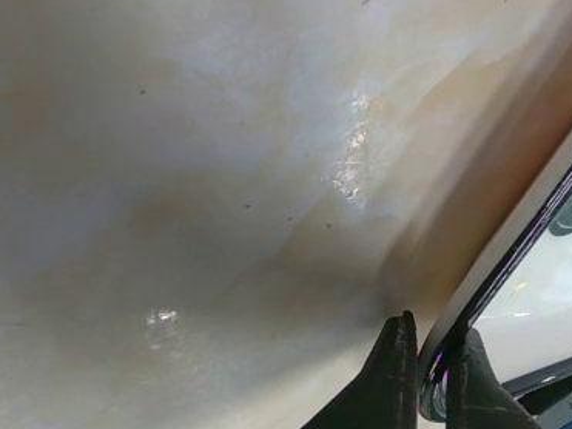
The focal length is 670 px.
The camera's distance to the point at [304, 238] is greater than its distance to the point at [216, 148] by 2.3 cm.
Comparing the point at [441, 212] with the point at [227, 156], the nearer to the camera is the point at [227, 156].
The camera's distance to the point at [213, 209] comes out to 9.5 cm.
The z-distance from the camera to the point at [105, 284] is 9.4 cm.
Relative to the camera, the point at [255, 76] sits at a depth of 8.3 cm.
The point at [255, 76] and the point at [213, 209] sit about 2.1 cm from each other.
